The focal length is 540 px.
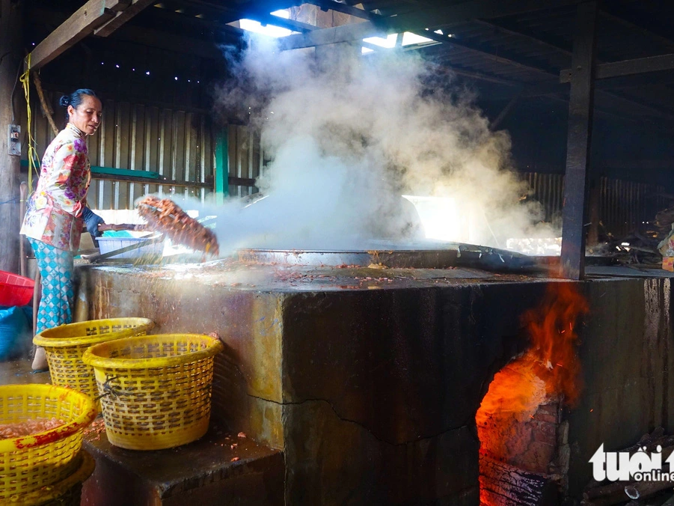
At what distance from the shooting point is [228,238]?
5.75 m

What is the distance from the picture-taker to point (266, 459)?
2.83 m

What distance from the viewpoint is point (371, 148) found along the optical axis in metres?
8.62

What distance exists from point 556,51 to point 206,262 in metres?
5.60

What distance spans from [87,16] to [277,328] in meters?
3.63

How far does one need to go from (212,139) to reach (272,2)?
2528 mm

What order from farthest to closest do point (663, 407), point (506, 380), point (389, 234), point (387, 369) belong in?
point (389, 234)
point (663, 407)
point (506, 380)
point (387, 369)

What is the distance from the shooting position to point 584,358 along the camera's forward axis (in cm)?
486

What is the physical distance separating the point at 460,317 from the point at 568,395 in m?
1.63

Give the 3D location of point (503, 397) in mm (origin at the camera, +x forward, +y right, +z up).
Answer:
(5011, 1489, -1301)

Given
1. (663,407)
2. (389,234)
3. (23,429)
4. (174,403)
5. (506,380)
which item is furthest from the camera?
(389,234)

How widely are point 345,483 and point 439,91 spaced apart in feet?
25.5

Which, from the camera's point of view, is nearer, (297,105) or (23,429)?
(23,429)

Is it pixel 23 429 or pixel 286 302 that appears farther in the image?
pixel 286 302

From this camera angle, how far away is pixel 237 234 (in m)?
5.91

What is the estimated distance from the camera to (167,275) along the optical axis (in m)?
4.05

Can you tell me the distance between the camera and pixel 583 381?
486cm

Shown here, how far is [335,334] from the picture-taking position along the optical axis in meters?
3.12

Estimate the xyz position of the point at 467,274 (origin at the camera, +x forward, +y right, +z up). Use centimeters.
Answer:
(464, 109, -18)

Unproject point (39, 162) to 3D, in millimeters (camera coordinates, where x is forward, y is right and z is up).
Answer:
(6369, -3643, 1104)

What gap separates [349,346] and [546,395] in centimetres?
238

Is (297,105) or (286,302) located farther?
(297,105)

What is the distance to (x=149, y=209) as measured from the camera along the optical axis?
14.0 ft
